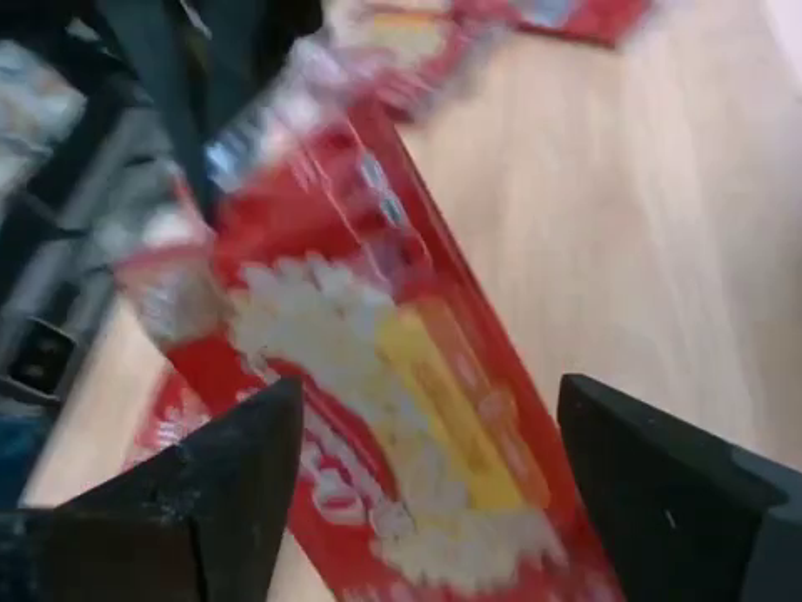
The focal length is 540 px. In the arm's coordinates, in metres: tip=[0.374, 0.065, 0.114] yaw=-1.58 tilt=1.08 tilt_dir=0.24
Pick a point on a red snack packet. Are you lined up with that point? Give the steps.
Red snack packet: at (438, 517)
Going straight down, the gripper lands at: (478, 458)
Gap right in the image ~ -0.015 m
Gap up in the image ~ -0.008 m
Image right, in the arm's axes = (cos(yaw), sin(yaw)) = (cos(-1.58), sin(-1.58)) = (-0.009, -1.000)
Image up, in the arm's axes = (-sin(yaw), cos(yaw)) = (1.000, -0.009)
Move = gap right * image right + gap up * image up = -0.015 * (-0.009, -1.000) + (-0.008) * (1.000, -0.009) = (-0.008, 0.015) m
Goal = tip + move = (0.374, 0.065) + (-0.008, 0.015) = (0.366, 0.080) m
Length of the move = sqrt((-0.008)**2 + 0.015**2) = 0.017 m
Lined up (within 0.02 m)? 0.017 < 0.02, so yes
